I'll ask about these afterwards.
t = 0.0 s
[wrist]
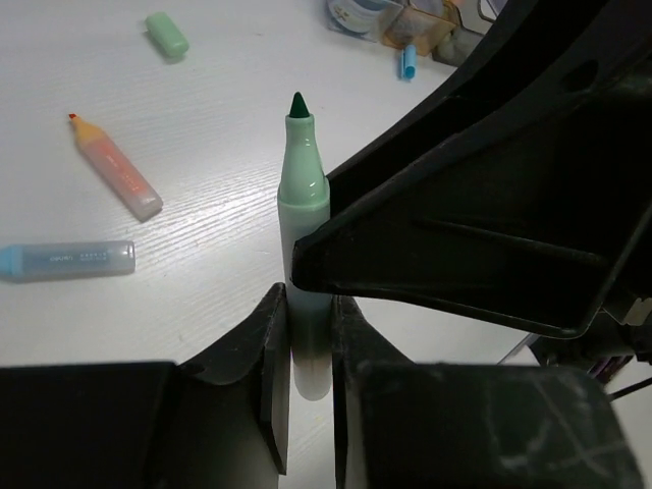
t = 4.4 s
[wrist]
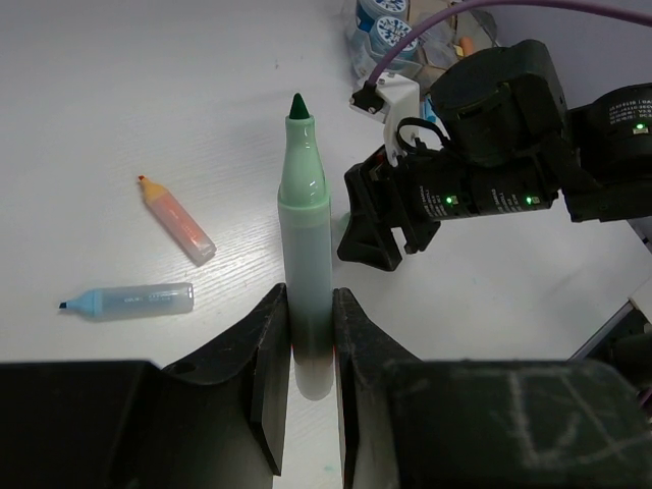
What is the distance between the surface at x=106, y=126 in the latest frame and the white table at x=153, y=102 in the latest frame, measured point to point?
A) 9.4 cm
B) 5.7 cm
B
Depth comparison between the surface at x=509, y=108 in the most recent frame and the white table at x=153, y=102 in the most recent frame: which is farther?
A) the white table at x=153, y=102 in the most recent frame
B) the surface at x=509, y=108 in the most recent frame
A
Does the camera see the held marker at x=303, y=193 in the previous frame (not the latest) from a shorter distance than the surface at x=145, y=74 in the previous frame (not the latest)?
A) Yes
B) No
A
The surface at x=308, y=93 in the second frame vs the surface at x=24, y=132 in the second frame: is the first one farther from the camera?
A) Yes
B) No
A
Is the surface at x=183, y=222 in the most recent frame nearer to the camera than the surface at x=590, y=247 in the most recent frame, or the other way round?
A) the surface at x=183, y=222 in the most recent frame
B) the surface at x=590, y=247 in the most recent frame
A
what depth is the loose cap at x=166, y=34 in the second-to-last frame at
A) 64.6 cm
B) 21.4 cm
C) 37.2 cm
C
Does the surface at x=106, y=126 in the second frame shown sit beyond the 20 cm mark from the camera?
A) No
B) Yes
B
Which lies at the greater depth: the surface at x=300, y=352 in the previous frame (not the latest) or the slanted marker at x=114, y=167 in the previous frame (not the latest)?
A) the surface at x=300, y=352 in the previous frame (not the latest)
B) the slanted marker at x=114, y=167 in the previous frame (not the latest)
B
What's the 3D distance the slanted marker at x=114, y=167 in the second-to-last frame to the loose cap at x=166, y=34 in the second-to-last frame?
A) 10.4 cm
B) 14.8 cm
B
